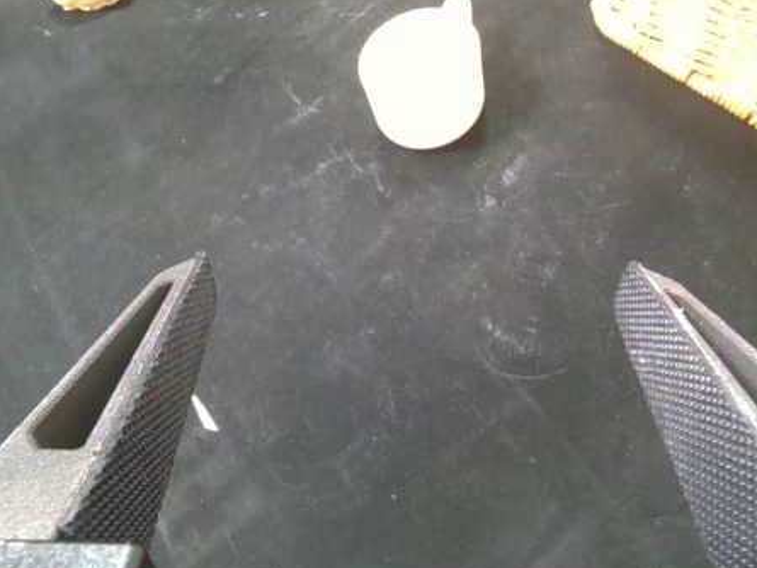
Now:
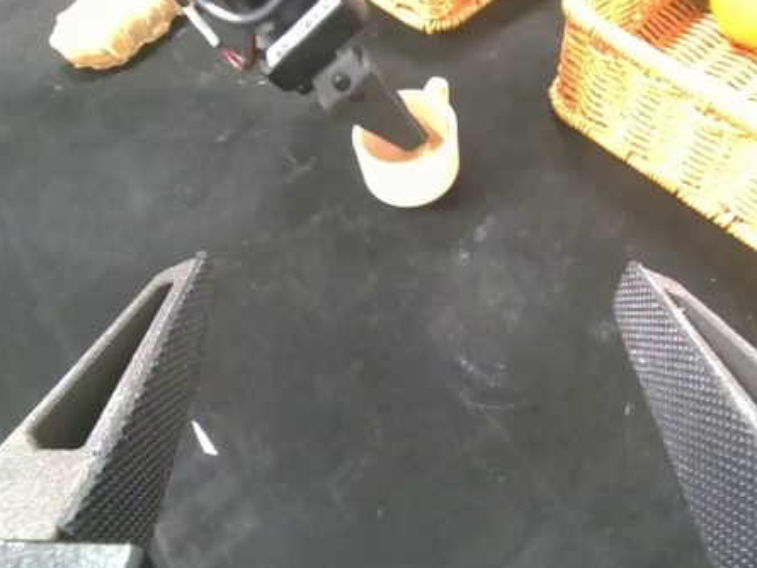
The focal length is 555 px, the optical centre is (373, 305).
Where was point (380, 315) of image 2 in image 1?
[394, 273]
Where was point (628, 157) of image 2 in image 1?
[688, 78]
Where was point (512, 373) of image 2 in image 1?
[546, 337]
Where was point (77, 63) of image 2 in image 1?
[66, 5]
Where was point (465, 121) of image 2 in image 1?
[491, 44]
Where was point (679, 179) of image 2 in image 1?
[753, 101]
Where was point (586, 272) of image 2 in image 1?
[634, 218]
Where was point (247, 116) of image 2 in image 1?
[246, 53]
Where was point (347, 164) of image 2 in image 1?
[357, 102]
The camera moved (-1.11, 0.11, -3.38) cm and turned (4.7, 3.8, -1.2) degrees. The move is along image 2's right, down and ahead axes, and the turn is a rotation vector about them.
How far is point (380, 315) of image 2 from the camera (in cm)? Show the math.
Match in image 1: (394, 273)
Lens distortion: small
Without the rotation = (394, 273) rotated by (-4.7, -3.8, 1.2) degrees = (357, 319)
Disparity in x = 357 - 380 = -23 px
Pixels from centre = 357 - 373 = -16 px
Depth = (focal length · move right - pixels from centre · move ahead) / disparity = (555 · (-1.11) - (-16) · (-3.38)) / (-23) = (-616.05 - 54.08) / (-23) = -670.13 / (-23) = 29.1 cm
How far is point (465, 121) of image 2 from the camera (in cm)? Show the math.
Match in image 1: (491, 44)
Lens distortion: small
Without the rotation = (491, 44) rotated by (-4.7, -3.8, 1.2) degrees = (454, 102)
Disparity in y = 102 - 121 = -19 px
Pixels from centre = 102 - 305 = -203 px
Depth = (focal length · move down - pixels from centre · move ahead) / disparity = (555 · 0.11 - (-203) · (-3.38)) / (-19) = (61.05 - 686.14) / (-19) = -625.09 / (-19) = 32.9 cm
